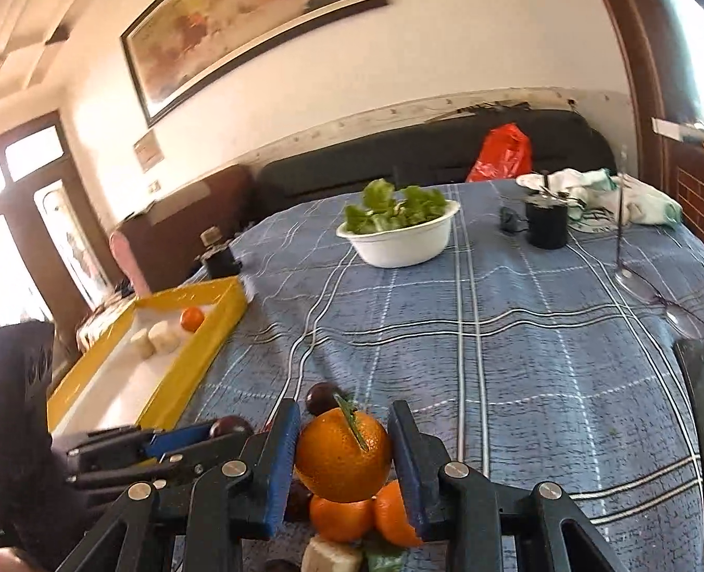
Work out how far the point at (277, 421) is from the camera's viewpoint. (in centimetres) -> Approx. 10 centimetres.
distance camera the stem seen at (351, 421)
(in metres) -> Approx. 0.10 metres.
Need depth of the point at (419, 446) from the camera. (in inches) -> Approx. 3 inches.
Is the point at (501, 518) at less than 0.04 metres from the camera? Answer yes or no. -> No.
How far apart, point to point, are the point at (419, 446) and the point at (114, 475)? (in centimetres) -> Approx. 14 centimetres.
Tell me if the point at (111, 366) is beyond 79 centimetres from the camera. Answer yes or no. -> No.
